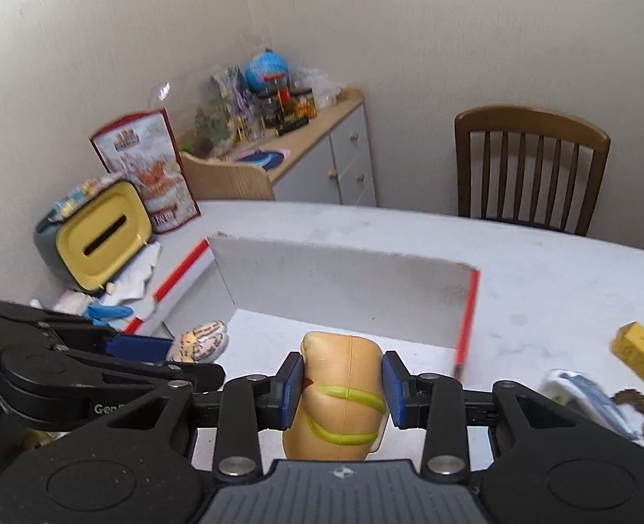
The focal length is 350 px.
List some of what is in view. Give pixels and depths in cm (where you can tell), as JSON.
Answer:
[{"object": "wrapper", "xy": [588, 398], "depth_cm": 19.3}, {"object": "yellow block", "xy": [643, 355], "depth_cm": 23.0}, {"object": "green cord", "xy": [341, 391]}]

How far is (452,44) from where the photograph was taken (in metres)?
0.831

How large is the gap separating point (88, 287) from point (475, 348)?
554mm

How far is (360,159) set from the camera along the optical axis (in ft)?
3.523

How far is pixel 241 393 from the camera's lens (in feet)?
0.277

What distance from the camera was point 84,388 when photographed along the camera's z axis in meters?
0.102

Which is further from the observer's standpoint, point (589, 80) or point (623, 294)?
point (589, 80)

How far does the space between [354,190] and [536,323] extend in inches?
31.25

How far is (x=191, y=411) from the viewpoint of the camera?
0.082 metres

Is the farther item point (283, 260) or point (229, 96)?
point (229, 96)

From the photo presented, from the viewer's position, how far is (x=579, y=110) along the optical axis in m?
0.774

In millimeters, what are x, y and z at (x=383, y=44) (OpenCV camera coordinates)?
(172, -651, 914)

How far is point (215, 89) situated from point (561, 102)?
97.5 centimetres

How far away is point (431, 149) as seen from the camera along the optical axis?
1078 mm

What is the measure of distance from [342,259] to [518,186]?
2.810 ft

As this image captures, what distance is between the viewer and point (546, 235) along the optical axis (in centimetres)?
42.7

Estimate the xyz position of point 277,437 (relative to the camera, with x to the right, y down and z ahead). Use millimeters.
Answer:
(-42, 156, 289)

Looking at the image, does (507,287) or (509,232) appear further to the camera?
(509,232)
